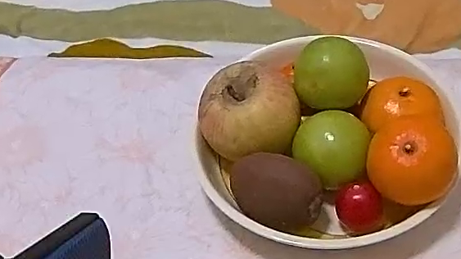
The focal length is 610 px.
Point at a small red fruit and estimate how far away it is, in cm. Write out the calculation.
Location: (359, 202)
Edge pixels: (352, 184), (369, 233)
Size in the image = sqrt((369 - 352)**2 + (233 - 184)**2) = 52 px
Real size ~ 3.6 cm
Distance = focal length * real size / size in the image = 610 * 3.6 / 52 = 42.2 cm
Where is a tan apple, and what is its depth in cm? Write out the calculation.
Location: (247, 112)
Edge pixels: (197, 122), (299, 100)
Size in the image = sqrt((299 - 197)**2 + (122 - 100)**2) = 104 px
Real size ~ 7.4 cm
Distance = focal length * real size / size in the image = 610 * 7.4 / 104 = 43.4 cm
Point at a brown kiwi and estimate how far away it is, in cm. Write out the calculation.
Location: (274, 190)
Edge pixels: (227, 168), (320, 211)
Size in the image = sqrt((320 - 227)**2 + (211 - 168)**2) = 102 px
Real size ~ 7.1 cm
Distance = focal length * real size / size in the image = 610 * 7.1 / 102 = 42.5 cm
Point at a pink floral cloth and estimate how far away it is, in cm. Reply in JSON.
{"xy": [126, 161], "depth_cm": 46.8}
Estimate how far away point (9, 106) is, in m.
0.512
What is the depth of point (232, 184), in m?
0.413
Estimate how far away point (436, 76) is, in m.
0.479
